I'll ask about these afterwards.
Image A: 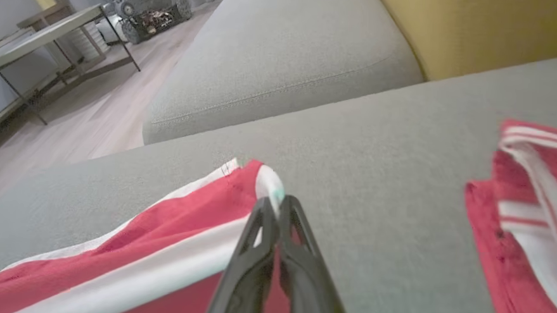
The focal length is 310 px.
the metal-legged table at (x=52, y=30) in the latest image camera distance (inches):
74.2
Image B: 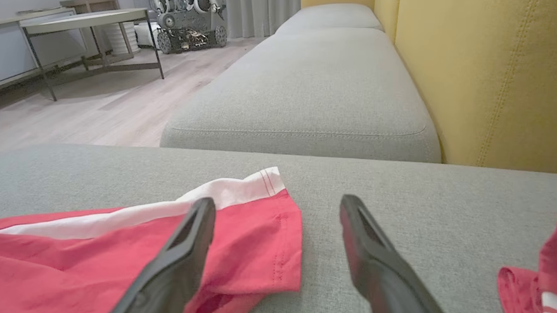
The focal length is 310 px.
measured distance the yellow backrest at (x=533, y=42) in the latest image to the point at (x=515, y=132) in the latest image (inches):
4.9
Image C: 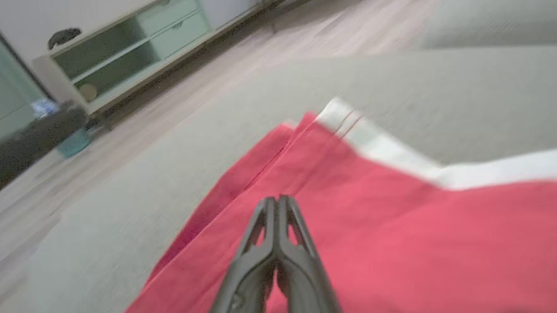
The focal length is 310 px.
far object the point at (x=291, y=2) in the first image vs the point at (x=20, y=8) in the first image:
point at (x=20, y=8) in the first image
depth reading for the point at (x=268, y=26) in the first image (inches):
29.7
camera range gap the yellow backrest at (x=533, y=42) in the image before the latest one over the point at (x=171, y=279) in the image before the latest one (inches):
13.0
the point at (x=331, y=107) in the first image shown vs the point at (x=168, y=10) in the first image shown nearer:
point at (x=331, y=107) in the first image shown
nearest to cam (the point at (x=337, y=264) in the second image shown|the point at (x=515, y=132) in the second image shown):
point at (x=337, y=264) in the second image shown
